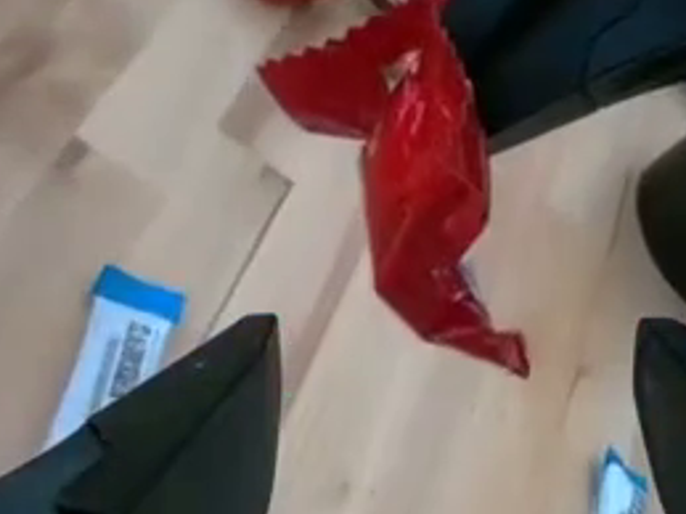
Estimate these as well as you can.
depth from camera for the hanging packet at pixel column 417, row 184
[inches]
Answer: 4.8 in or so.
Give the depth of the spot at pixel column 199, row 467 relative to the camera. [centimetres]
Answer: About 7.5 cm from the camera.
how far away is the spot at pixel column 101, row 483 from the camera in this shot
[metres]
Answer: 0.067 m, roughly.
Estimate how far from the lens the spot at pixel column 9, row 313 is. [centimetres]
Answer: That's 30.6 cm.
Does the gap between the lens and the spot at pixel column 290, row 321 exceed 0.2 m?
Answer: Yep
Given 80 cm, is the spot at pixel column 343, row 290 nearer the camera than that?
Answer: Yep
